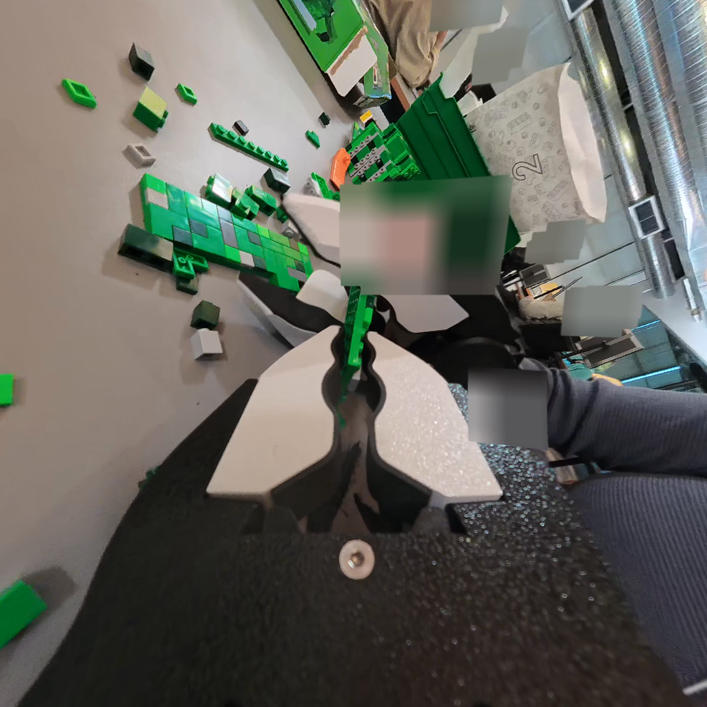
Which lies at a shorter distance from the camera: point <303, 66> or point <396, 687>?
point <396, 687>
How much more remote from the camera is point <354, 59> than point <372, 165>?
about 0.065 m
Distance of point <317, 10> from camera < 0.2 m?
no
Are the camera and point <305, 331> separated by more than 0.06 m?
yes
